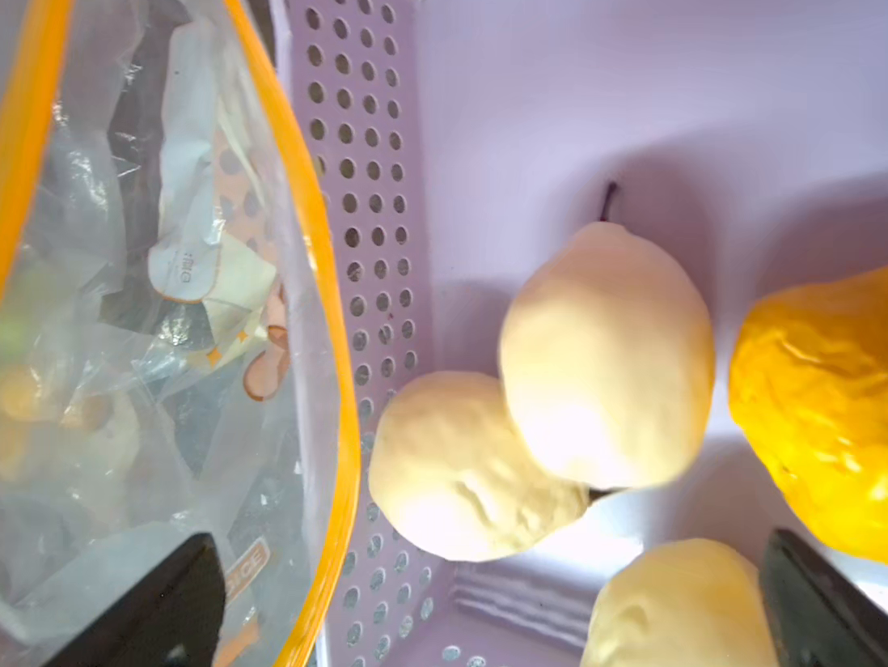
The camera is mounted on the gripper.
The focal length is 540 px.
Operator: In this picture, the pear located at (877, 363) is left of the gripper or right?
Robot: Right.
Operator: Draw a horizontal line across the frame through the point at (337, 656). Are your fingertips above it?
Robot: Yes.
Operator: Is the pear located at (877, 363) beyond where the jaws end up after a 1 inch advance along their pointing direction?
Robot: Yes.
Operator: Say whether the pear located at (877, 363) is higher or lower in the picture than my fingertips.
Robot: Higher.
